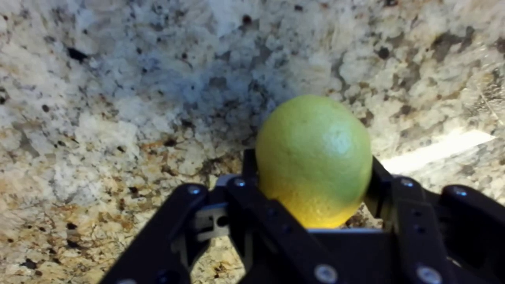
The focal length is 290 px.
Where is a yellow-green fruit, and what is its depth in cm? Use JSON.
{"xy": [313, 157], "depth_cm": 12.2}
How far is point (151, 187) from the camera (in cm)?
19.7
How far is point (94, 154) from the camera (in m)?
0.186
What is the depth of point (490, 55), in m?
0.156
